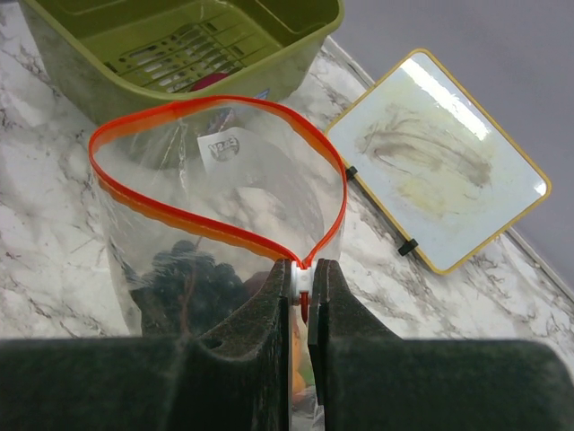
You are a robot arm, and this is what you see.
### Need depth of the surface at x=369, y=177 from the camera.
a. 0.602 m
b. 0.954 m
a

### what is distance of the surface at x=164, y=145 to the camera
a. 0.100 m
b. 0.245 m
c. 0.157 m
b

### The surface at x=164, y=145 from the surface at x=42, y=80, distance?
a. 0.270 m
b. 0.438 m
b

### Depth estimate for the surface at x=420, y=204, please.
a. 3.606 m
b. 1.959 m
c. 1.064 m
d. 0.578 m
d

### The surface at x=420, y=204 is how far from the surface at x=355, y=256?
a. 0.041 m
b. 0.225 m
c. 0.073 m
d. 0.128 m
d

